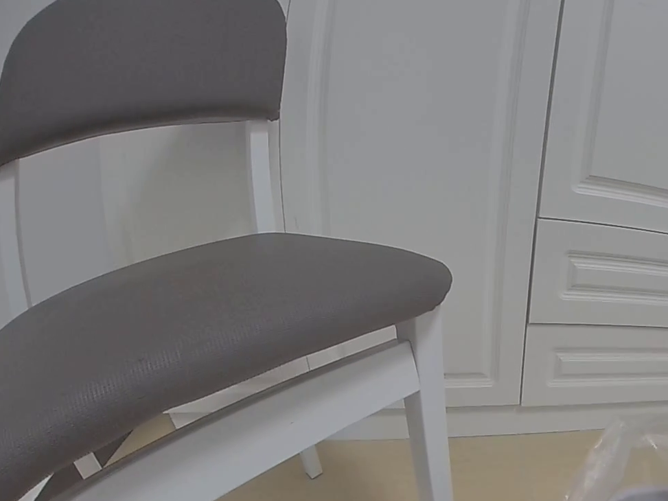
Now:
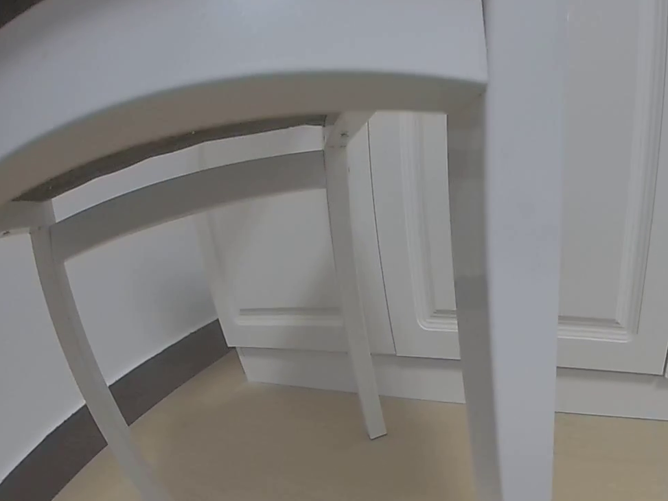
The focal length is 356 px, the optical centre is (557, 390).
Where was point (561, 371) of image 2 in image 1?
[448, 410]
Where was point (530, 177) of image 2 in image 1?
[433, 409]
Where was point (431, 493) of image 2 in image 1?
out of view
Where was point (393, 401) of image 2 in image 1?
[321, 446]
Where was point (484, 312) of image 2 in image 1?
[423, 448]
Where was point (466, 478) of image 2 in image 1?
[391, 496]
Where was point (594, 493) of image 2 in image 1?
[480, 493]
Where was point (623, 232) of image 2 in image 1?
[481, 315]
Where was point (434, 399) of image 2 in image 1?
[353, 439]
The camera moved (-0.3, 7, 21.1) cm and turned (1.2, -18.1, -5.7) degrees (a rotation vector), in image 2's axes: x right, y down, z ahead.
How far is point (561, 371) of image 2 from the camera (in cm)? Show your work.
Match in image 1: (448, 410)
Lens distortion: small
Corrected for the turn = (448, 410) rotated by (-1.2, 18.1, 5.7) degrees = (562, 411)
Shift in y = 411 - 371 = 40 px
Pixels from centre = 411 - 390 = 21 px
Depth = (focal length * move down - pixels from centre * move ahead) / shift = (356 * 7 - 21 * 21.1) / 40 = (2492 - 443.1) / 40 = 2048.9 / 40 = 51.2 cm
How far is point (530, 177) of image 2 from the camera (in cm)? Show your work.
Match in image 1: (433, 409)
Lens distortion: too large to triangulate
Estimated depth: about 8.2 cm
